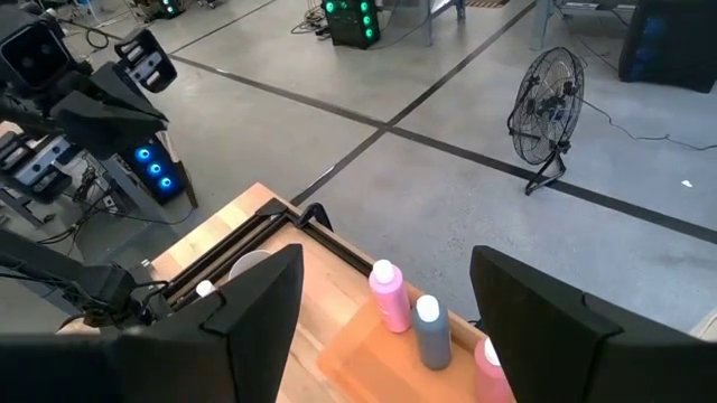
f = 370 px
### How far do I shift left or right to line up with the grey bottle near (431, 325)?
right 8 cm

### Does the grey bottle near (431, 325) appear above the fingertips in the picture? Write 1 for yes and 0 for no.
0

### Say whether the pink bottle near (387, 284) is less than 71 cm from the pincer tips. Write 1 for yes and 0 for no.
1

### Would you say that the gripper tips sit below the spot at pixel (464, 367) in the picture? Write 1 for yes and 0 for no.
0

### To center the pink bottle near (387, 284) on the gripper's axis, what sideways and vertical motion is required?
right 3 cm, down 24 cm

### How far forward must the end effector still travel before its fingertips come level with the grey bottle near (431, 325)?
roughly 28 cm

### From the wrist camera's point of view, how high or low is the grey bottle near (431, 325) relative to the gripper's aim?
down 26 cm

